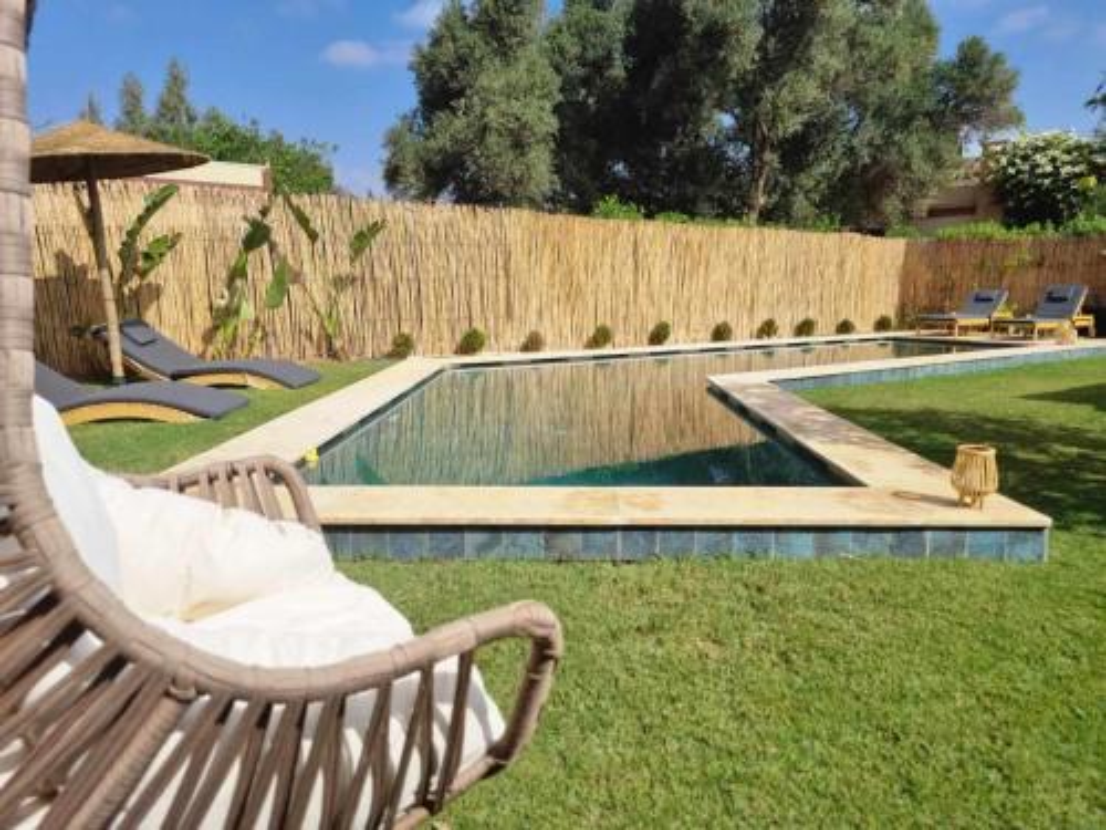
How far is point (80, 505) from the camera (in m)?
1.254
